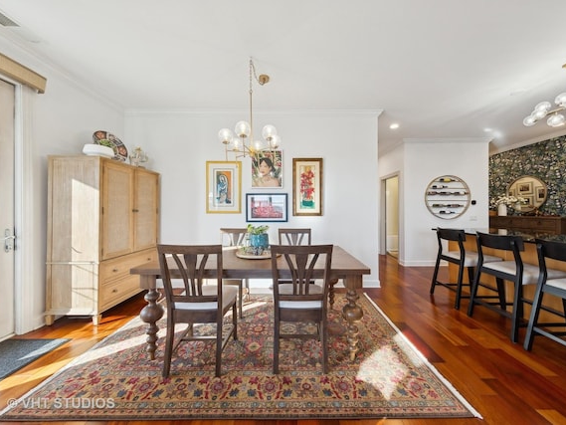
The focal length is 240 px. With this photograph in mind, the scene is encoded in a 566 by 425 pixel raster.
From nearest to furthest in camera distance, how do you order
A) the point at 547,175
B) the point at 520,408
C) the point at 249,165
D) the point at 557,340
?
1. the point at 520,408
2. the point at 557,340
3. the point at 249,165
4. the point at 547,175

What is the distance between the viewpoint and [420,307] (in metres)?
2.86

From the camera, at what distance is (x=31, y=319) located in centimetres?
243

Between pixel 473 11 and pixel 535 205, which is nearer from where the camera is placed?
pixel 473 11

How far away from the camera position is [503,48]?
2.16 meters

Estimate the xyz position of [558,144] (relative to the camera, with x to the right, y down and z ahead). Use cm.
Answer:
(536, -131, 449)

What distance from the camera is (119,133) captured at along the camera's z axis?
144 inches

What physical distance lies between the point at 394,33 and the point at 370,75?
25.2 inches

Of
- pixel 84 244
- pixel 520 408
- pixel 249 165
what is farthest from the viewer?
pixel 249 165

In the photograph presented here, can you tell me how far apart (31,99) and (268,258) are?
2779 millimetres

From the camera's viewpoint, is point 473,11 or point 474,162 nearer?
point 473,11

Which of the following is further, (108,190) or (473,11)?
(108,190)

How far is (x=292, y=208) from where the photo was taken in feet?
12.0

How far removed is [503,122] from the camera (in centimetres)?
400

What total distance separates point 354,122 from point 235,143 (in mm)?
2200

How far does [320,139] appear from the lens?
12.0 feet

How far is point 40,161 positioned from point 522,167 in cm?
822

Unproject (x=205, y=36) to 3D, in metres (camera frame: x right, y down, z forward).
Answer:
(-0.66, -1.51, 2.10)

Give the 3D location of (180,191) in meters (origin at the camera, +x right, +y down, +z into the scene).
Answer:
(-1.55, -0.32, 3.73)

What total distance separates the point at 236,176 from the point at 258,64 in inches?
63.9

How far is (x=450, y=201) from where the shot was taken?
16.2ft

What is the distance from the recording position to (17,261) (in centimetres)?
237

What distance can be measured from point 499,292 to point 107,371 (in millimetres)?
3739
